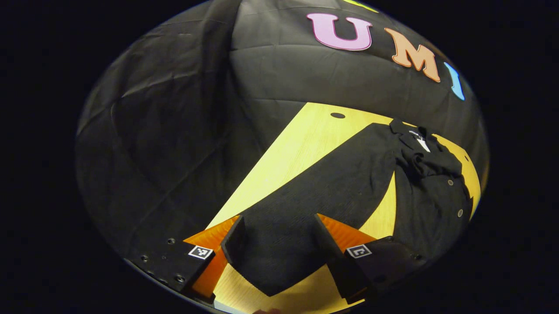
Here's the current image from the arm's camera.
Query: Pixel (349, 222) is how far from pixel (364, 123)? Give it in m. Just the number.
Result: 0.391
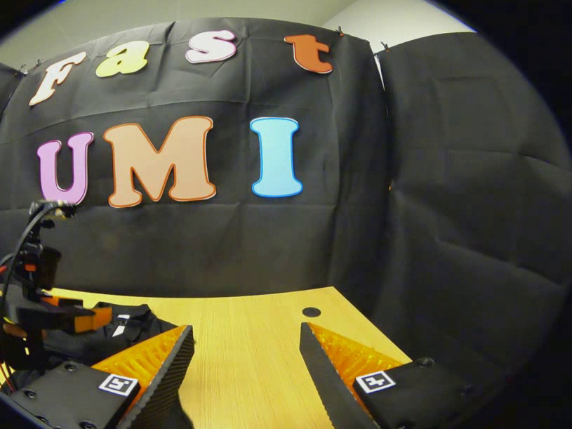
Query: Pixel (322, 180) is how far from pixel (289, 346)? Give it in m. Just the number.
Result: 0.656
